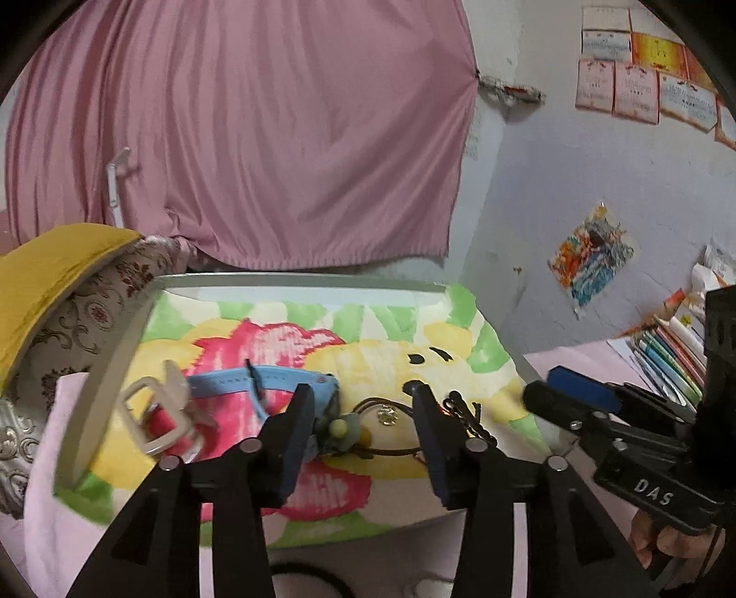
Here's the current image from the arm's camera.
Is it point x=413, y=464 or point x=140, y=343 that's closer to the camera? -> point x=413, y=464
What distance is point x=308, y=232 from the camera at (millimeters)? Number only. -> 1162
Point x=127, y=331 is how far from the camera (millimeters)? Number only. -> 179
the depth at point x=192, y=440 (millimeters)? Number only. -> 129
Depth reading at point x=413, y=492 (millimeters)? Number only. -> 141
